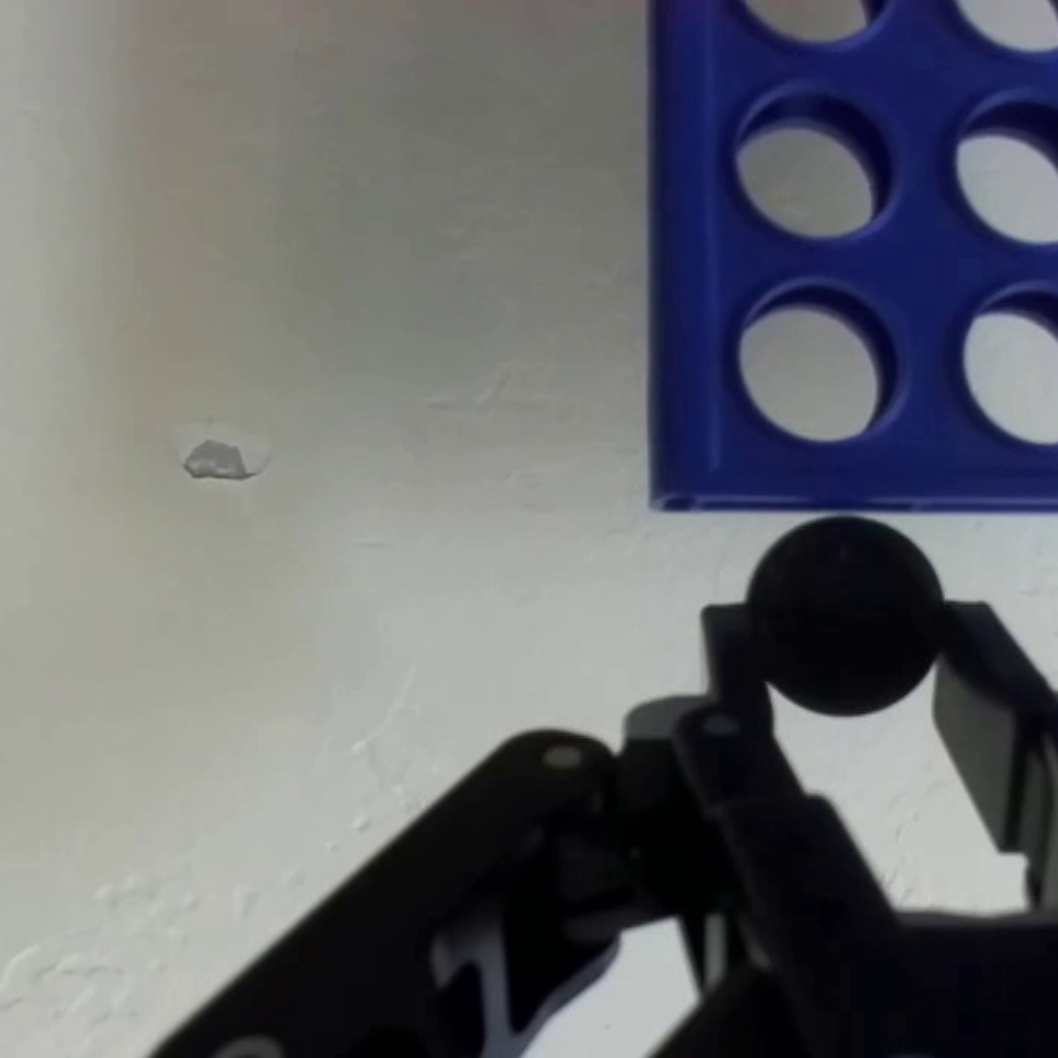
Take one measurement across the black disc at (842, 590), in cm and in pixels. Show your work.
Physical span ~ 3.1 cm
Endpoints: (829, 519), (865, 714)
Apparent span = sqrt((865 - 829)**2 + (714 - 519)**2) = 198 px
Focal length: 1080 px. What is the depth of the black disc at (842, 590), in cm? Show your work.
Distance = focal length * physical span / apparent span = 1080 * 3.1 / 198 = 16.9 cm
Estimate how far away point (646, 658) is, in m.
0.26
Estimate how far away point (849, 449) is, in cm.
16.0
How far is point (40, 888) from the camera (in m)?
0.22
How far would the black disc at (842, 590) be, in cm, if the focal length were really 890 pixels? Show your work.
Distance = focal length * physical span / apparent span = 890 * 3.1 / 198 = 13.9 cm
